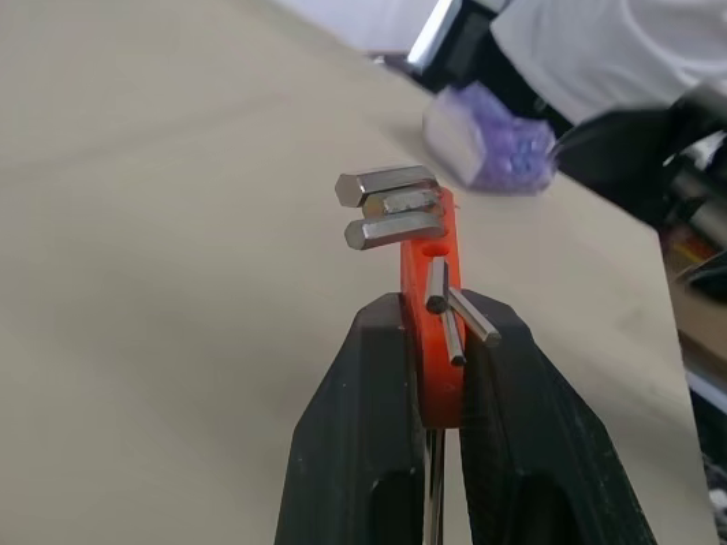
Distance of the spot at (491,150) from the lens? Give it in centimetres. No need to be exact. 49 centimetres from the camera.
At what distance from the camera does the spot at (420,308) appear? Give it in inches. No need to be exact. Roughly 3 inches from the viewpoint.
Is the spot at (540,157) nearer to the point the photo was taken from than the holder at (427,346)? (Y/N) N
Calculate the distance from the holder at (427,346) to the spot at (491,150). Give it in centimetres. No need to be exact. Somewhere around 45 centimetres.
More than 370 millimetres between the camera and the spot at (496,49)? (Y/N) Y
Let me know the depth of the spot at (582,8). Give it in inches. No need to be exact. 32 inches, roughly.
